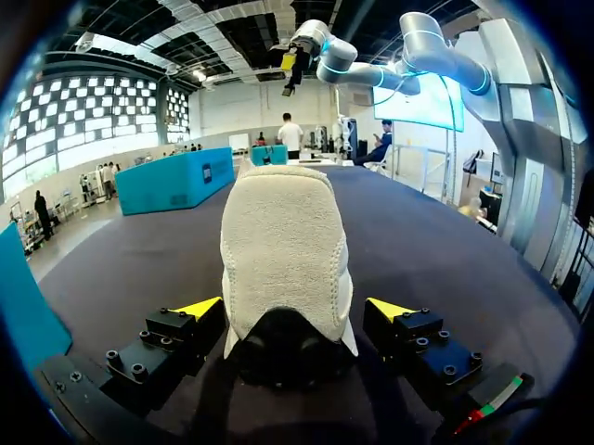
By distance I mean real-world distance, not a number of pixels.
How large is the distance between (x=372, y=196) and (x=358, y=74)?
46.1 centimetres

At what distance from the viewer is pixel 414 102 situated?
54.41 inches

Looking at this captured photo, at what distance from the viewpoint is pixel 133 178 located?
0.398 meters

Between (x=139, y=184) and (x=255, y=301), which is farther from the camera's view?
(x=139, y=184)

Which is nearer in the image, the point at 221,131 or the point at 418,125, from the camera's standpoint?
the point at 418,125

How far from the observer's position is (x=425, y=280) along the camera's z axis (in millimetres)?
174

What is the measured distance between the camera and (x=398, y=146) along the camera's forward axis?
10.180ft

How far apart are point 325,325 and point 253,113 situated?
7168 mm

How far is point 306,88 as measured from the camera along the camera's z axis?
17.901 feet

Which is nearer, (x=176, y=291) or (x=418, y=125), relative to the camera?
(x=176, y=291)

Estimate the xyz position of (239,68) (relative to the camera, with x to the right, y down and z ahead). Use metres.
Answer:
(-1.782, -5.083, 4.555)

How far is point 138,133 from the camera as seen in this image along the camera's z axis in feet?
13.044

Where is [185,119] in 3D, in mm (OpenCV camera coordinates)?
(-4093, -4001, 5623)

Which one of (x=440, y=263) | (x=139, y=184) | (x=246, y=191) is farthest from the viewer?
(x=139, y=184)

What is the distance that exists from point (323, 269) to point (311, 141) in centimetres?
644.3

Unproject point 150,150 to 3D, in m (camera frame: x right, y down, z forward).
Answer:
(-4.476, -2.363, 4.507)

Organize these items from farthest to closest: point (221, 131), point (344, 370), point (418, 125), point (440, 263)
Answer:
point (221, 131) → point (418, 125) → point (440, 263) → point (344, 370)

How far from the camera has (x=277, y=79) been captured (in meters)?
5.369

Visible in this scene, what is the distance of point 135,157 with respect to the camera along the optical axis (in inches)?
158.52

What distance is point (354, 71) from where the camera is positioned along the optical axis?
0.500 m

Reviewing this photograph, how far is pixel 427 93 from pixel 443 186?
189.6cm

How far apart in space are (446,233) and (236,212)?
34.5cm

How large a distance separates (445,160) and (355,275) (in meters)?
3.242
